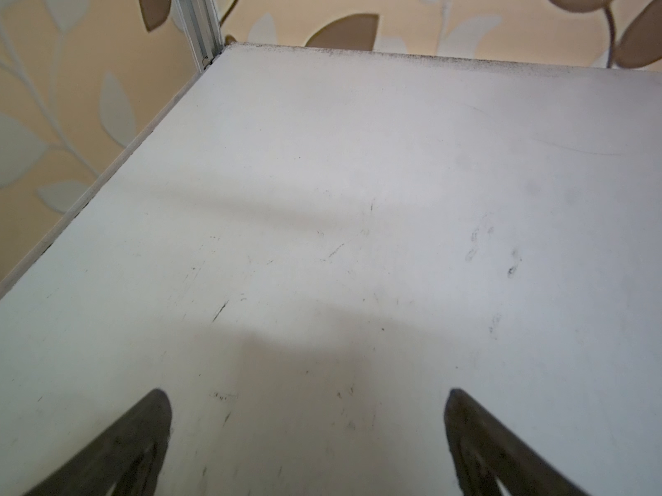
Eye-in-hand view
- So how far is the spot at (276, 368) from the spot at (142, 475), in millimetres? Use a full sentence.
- The spot at (276, 368) and the spot at (142, 475) are 75 millimetres apart.
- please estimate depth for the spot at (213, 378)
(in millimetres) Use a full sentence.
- The spot at (213, 378) is at a depth of 143 millimetres.
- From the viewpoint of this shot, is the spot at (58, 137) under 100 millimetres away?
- nope
